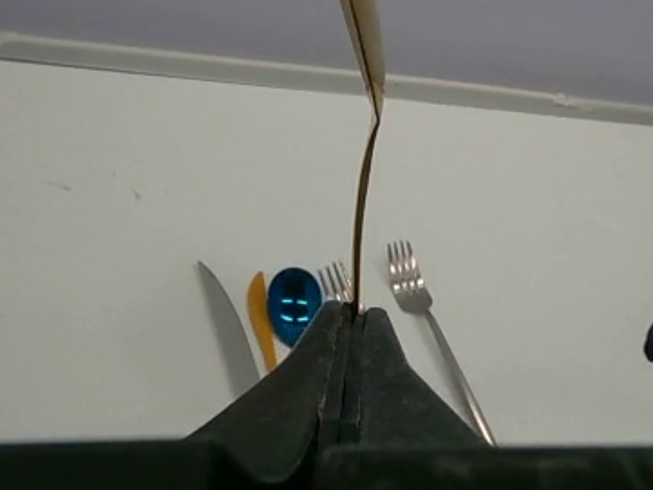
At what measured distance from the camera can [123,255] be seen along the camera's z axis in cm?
51.2

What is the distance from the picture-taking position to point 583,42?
0.68 m

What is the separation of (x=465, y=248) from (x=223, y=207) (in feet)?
0.65

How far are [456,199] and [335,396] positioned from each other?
52.6cm

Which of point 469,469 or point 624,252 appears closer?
point 469,469

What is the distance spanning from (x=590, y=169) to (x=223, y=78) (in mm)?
357

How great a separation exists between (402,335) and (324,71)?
0.29 meters

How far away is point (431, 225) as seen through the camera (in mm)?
583

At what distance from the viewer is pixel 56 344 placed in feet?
1.52

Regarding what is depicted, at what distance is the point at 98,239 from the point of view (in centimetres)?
51.7

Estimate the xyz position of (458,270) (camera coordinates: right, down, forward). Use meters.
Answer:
(0.106, 0.020, 0.559)

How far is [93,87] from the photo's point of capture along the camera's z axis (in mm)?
605

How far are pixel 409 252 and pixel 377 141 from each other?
0.12 m

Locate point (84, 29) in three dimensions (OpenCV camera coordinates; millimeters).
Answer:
(-214, -191, 642)

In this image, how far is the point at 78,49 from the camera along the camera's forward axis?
2.102 ft

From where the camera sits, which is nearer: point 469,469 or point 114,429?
point 469,469

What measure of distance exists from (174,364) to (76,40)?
0.34m

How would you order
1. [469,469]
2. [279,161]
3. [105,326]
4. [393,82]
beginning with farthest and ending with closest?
[393,82]
[279,161]
[105,326]
[469,469]

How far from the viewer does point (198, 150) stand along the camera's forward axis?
585 mm

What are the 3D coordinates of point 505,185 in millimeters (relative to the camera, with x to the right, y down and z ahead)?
(162, -54, 627)

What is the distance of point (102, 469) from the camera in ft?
0.11

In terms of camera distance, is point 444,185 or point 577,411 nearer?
point 577,411

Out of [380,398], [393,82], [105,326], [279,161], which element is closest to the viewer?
[380,398]
